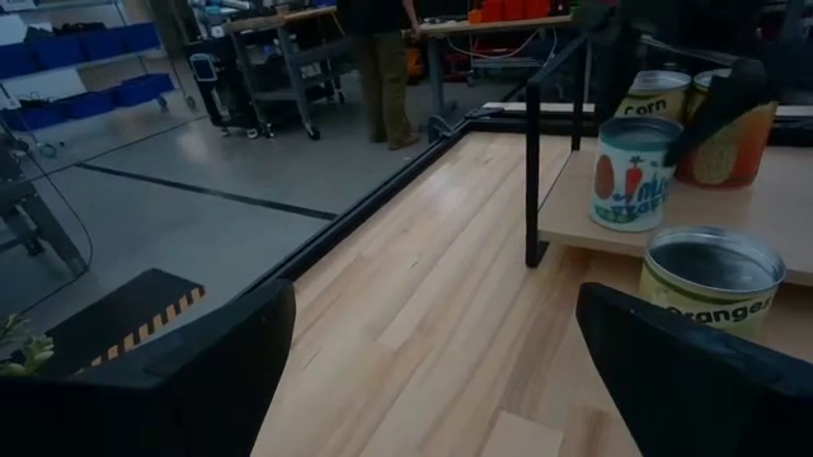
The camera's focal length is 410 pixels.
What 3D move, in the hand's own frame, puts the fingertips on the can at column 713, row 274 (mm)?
The gripper should go 164 millimeters to the right, 47 millimeters down and 115 millimeters forward.
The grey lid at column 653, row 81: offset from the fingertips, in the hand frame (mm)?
225 millimeters to the right, 58 millimeters up and 324 millimeters forward.
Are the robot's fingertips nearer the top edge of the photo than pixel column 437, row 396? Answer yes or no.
Yes.
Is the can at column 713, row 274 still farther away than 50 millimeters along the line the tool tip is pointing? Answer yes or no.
yes
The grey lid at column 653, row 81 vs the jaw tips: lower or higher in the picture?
In the picture, the grey lid at column 653, row 81 appears higher than the jaw tips.
